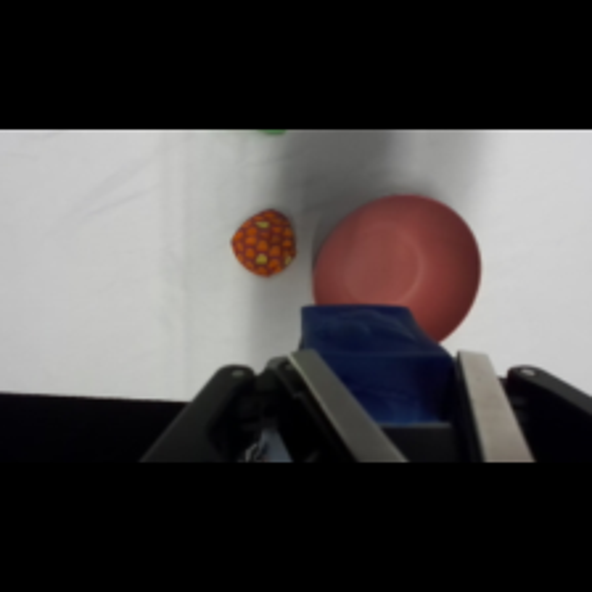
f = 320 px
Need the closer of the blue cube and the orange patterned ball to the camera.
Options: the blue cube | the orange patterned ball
the blue cube
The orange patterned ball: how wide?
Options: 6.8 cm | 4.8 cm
6.8 cm
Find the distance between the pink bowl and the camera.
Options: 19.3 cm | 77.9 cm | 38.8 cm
38.8 cm
